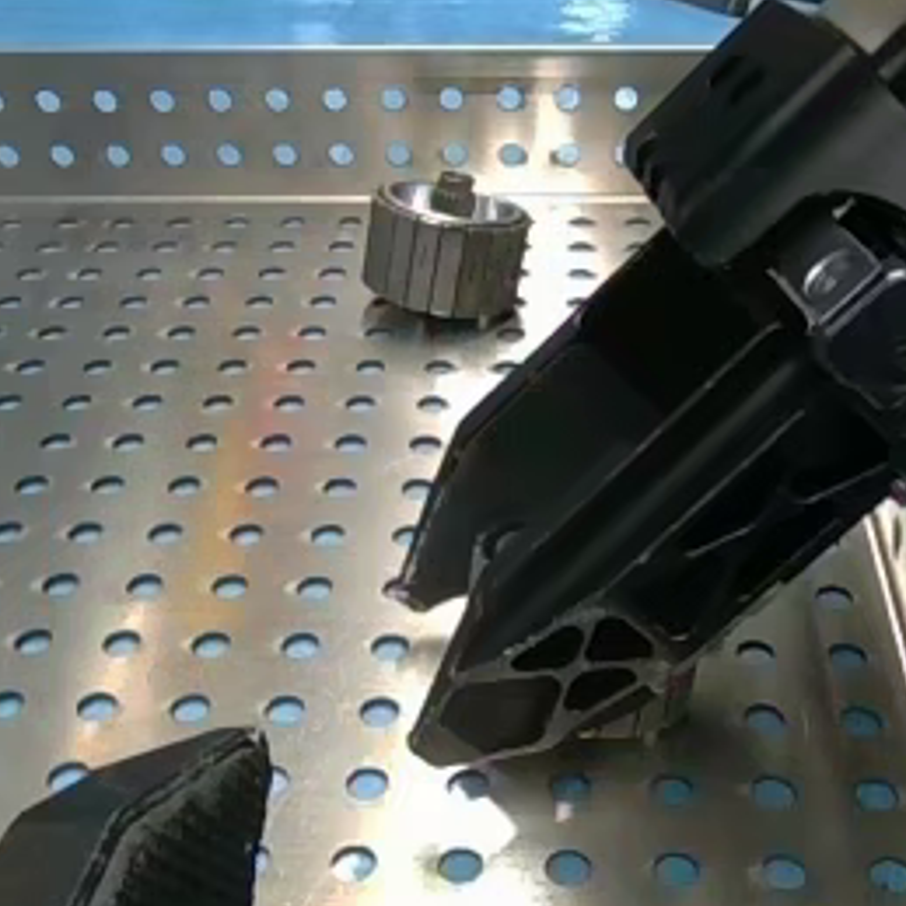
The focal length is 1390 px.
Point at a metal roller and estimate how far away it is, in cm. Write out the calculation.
Pixel: (449, 243)
Endpoints: (368, 234), (524, 255)
Span in the image = sqrt((524 - 368)^2 + (255 - 234)^2) = 157 px
True span: about 3.5 cm
Depth = focal length * true span / span in the image = 1390 * 3.5 / 157 = 31.0 cm
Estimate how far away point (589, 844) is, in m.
0.204
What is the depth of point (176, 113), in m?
0.344
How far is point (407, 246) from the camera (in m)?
0.304
